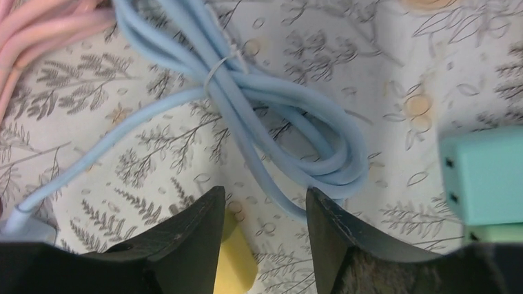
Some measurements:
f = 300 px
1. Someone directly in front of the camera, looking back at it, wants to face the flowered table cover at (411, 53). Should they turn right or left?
left
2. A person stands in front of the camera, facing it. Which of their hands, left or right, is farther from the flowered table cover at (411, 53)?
right
